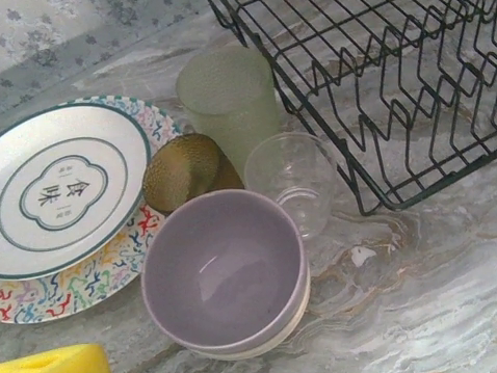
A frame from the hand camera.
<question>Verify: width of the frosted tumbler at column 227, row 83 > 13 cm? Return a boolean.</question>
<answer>false</answer>
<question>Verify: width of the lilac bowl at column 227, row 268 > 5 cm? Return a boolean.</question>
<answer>true</answer>
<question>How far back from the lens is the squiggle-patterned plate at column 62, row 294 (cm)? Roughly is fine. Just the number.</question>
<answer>36</answer>
